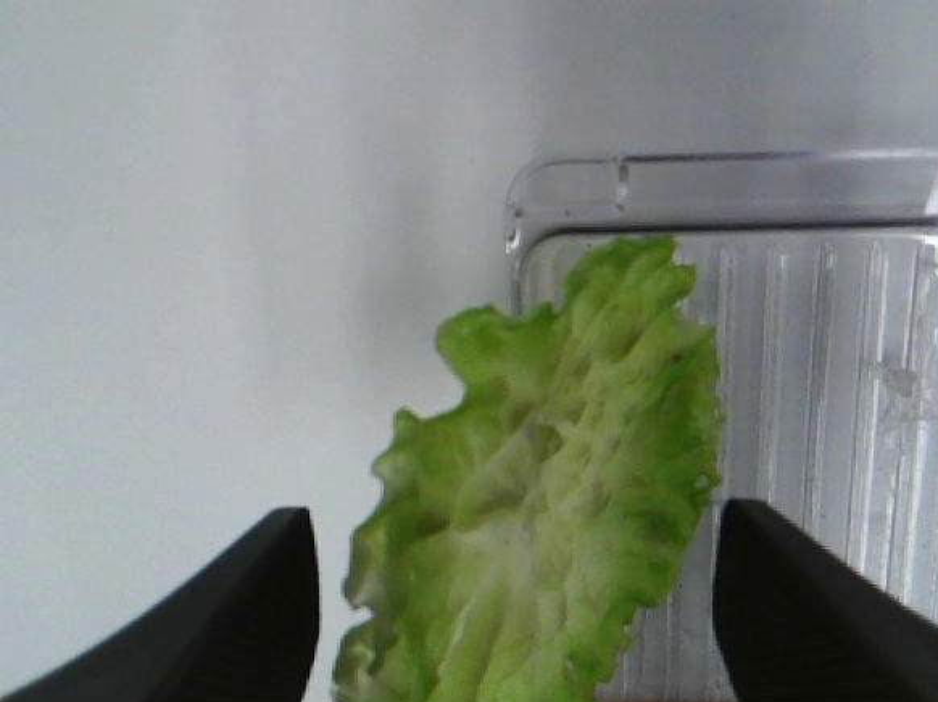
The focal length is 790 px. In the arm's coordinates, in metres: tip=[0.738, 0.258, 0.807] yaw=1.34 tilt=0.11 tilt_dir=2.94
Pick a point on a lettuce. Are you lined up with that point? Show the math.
Lettuce: pixel (535, 519)
Going straight down, the gripper lands at: (511, 521)
Error right in the image ≈ 0.005 m
Error up in the image ≈ -0.004 m
Image right, in the arm's axes = (cos(yaw), sin(yaw)) = (cos(1.34), sin(1.34)) = (0.229, 0.973)
Image up, in the arm's axes = (-sin(yaw), cos(yaw)) = (-0.973, 0.229)
Move = error right · image right + error up · image up = 0.005 · (0.229, 0.973) + (-0.004) · (-0.973, 0.229) = (0.005, 0.004) m
New position = tip + move = (0.738, 0.258) + (0.005, 0.004) = (0.743, 0.262) m
Distance to move = √(0.005² + 0.004²) = 0.006 m
Lined up (within 0.02 m)? 0.006 < 0.02, so yes
